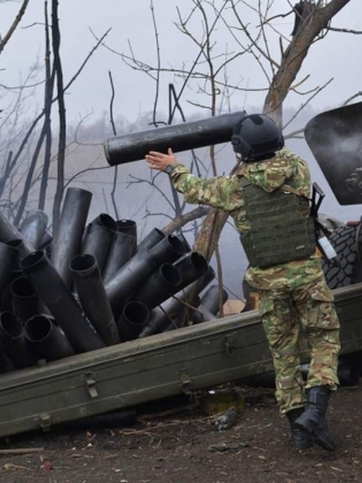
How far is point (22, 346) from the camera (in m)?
6.08
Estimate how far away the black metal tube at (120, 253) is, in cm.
705.5
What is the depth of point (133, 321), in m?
6.61
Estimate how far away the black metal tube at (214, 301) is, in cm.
831.2
